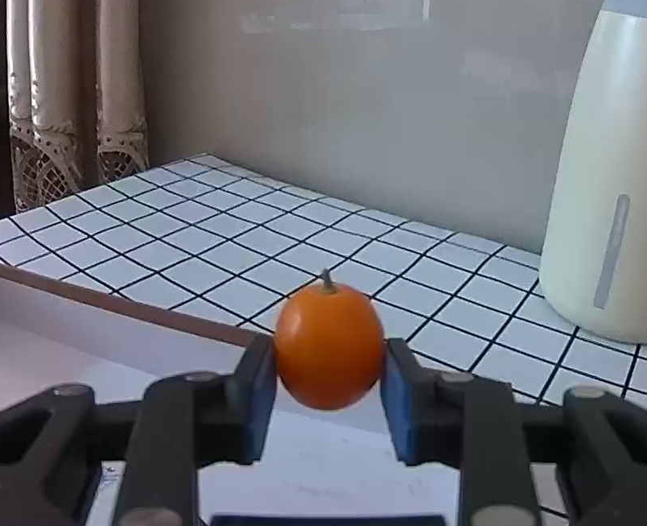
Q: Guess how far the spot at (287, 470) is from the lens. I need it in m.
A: 0.281 m.
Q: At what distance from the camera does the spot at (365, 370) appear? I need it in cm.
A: 14.1 cm.
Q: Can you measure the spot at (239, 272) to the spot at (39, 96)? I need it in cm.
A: 40.9 cm.
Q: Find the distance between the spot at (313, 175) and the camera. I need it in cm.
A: 64.7 cm.
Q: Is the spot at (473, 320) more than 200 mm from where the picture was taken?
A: Yes.
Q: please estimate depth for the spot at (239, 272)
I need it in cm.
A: 46.2 cm.
